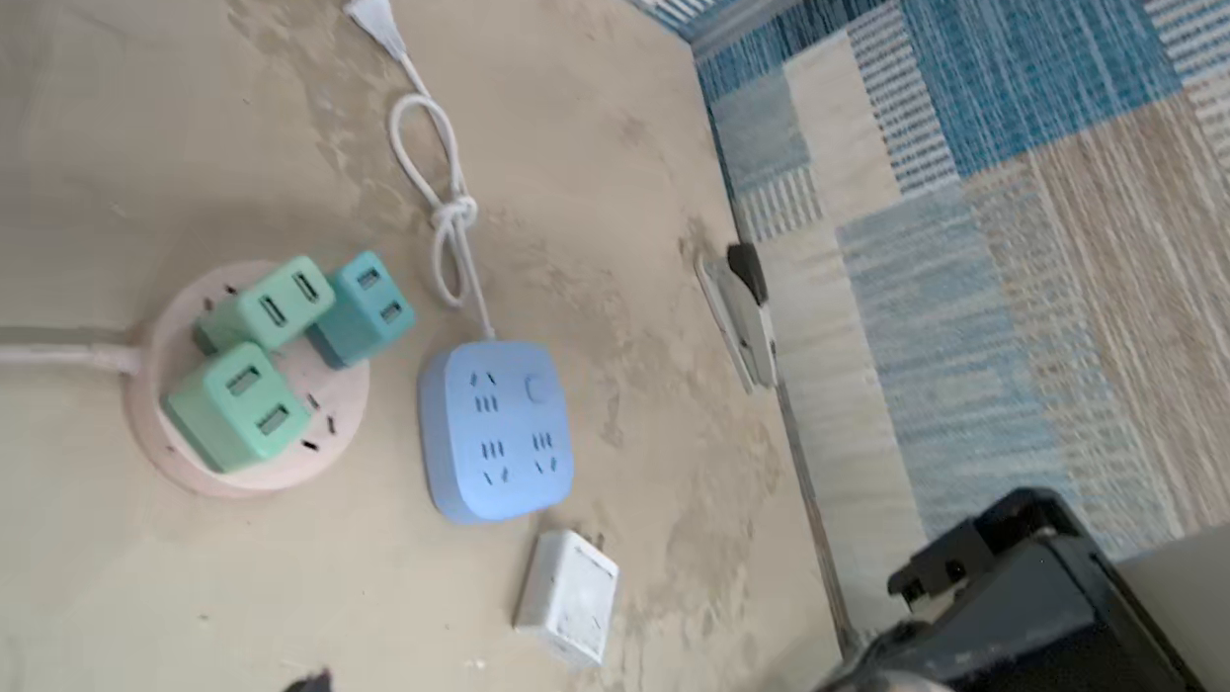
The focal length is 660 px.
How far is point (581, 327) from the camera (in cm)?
53.7
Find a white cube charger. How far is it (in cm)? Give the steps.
Pixel: (568, 594)
Edges: (525, 585), (611, 609)
Apparent span = sqrt((611 - 525)^2 + (609 - 585)^2) = 89 px
Real span ≈ 5.8 cm
Depth = focal length * real span / apparent span = 660 * 5.8 / 89 = 43.0 cm
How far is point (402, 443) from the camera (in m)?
0.382
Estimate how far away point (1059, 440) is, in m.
0.640
